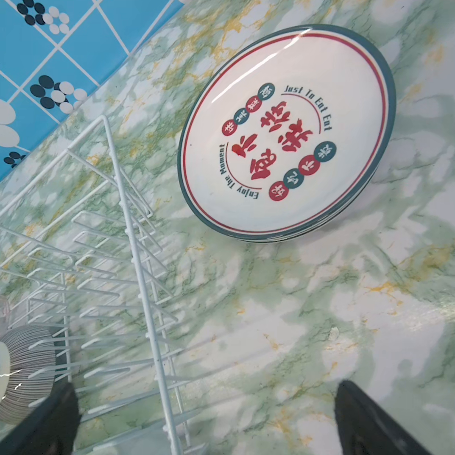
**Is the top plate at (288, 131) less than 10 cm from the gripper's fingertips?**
No

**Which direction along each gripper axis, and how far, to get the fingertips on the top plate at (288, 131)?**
Right: 8.3 cm, then up: 4.8 cm, then forward: 22.3 cm

